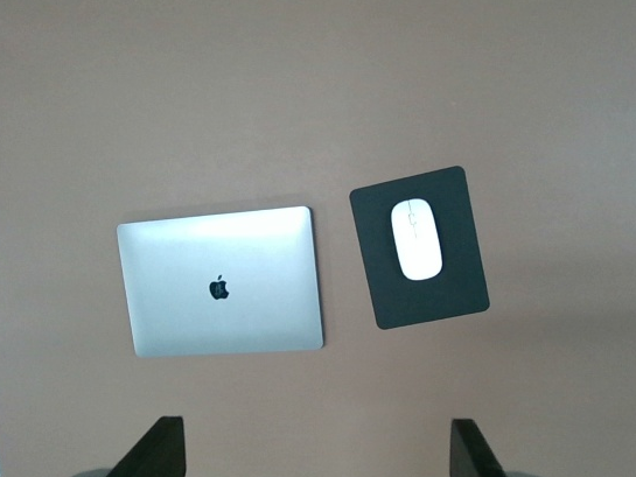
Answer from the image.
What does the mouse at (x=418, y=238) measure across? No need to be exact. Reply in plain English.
The mouse at (x=418, y=238): about 0.06 metres.

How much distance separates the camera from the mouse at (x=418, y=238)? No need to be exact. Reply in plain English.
0.62 metres.

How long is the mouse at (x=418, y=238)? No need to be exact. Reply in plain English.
I'd guess 0.11 metres.

